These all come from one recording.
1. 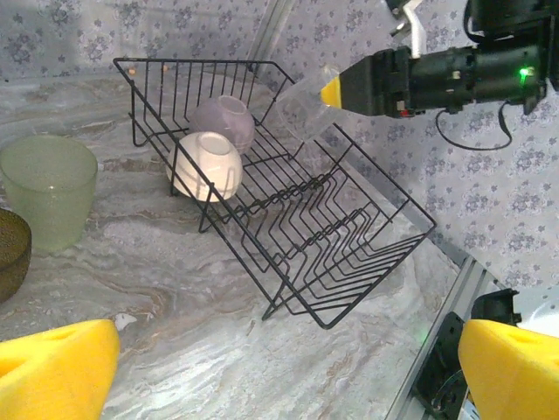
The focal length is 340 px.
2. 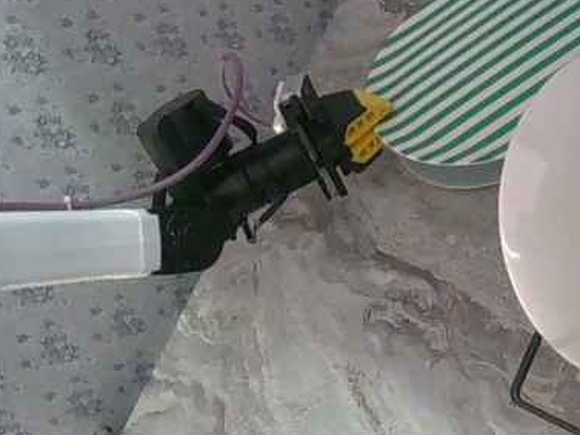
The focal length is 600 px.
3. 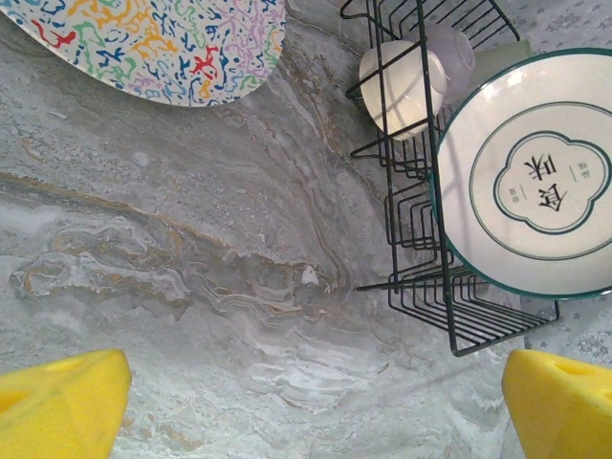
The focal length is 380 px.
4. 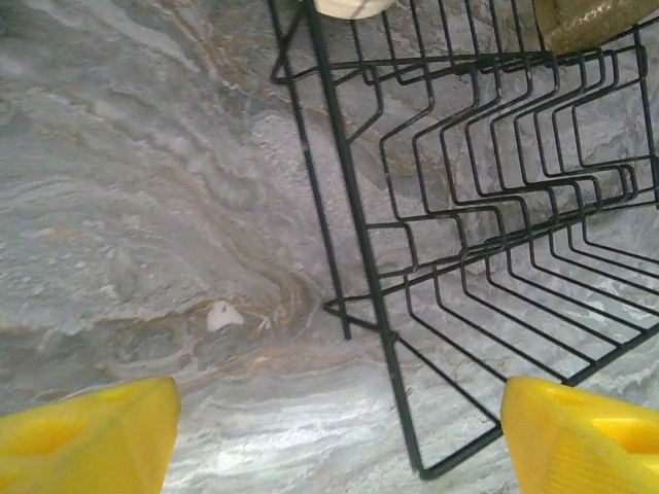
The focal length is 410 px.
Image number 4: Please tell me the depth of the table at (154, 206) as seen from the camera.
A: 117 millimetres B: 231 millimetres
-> B
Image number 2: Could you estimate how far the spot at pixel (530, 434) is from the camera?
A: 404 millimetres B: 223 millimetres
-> A
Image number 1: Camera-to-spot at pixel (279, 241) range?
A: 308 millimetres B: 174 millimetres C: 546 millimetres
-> C
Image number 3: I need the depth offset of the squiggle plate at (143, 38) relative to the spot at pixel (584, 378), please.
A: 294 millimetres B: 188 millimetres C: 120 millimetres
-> B
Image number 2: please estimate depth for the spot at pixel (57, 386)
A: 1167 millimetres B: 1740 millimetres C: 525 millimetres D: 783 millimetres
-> D
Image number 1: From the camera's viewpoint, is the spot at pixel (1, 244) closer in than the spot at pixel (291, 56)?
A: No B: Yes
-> B
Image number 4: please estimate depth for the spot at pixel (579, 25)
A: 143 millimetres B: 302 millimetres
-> B
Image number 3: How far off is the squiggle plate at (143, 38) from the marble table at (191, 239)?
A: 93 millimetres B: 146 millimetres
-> B
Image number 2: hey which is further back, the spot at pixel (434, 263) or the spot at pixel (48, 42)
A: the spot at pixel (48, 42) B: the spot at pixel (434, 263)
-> A
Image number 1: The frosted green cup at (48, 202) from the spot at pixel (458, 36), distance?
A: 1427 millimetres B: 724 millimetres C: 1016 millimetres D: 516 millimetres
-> B
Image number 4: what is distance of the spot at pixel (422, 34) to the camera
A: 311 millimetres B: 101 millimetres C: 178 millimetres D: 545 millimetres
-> A
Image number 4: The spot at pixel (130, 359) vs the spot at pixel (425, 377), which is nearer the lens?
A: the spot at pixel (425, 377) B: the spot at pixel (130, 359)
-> B
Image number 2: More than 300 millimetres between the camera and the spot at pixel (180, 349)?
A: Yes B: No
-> A
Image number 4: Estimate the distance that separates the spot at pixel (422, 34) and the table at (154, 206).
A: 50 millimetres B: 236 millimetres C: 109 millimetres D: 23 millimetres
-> B
